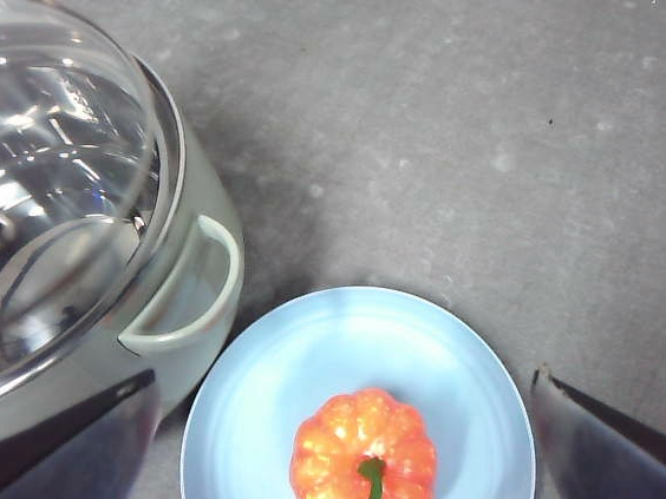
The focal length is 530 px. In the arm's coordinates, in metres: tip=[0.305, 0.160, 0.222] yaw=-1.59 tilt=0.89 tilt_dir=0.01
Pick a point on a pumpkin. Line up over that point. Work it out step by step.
Pumpkin: pixel (364, 464)
Where the gripper would land: (354, 485)
Offset right in the image ≈ 0.005 m
Offset up in the image ≈ 0.009 m
Image right, in the arm's axes = (cos(yaw), sin(yaw)) = (cos(-1.59), sin(-1.59)) = (-0.019, -1.000)
Image up, in the arm's axes = (-sin(yaw), cos(yaw)) = (1.000, -0.019)
Move = offset right × image right + offset up × image up = 0.005 × (-0.019, -1.000) + 0.009 × (1.000, -0.019) = (0.009, -0.005) m
Goal = tip + move = (0.305, 0.160) + (0.009, -0.005) = (0.314, 0.155) m
Length of the move = √(0.009² + (-0.005)²) = 0.010 m
Lined up before the move (within 0.02 m)? 0.010 < 0.02, so yes
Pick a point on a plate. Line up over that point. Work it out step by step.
Plate: pixel (256, 402)
Where the gripper would land: (354, 485)
Offset right in the image ≈ -0.063 m
Offset up in the image ≈ 0.058 m
Image right, in the arm's axes = (cos(yaw), sin(yaw)) = (cos(-1.59), sin(-1.59)) = (-0.019, -1.000)
Image up, in the arm's axes = (-sin(yaw), cos(yaw)) = (1.000, -0.019)
Move = offset right × image right + offset up × image up = -0.063 × (-0.019, -1.000) + 0.058 × (1.000, -0.019) = (0.059, 0.062) m
Goal = tip + move = (0.305, 0.160) + (0.059, 0.062) = (0.364, 0.222) m
Length of the move = √(0.059² + 0.062²) = 0.086 m
Lined up before the move (within 0.02 m)? 0.086 ≥ 0.02, so no
